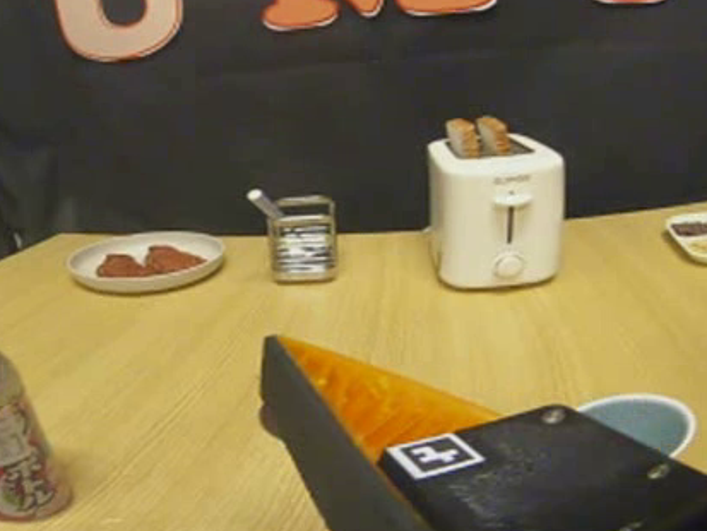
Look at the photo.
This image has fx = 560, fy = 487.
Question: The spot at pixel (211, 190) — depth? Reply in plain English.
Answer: That's 106.0 centimeters.

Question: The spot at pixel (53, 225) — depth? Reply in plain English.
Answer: That's 119.8 centimeters.

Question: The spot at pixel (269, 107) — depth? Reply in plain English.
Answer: That's 96.5 centimeters.

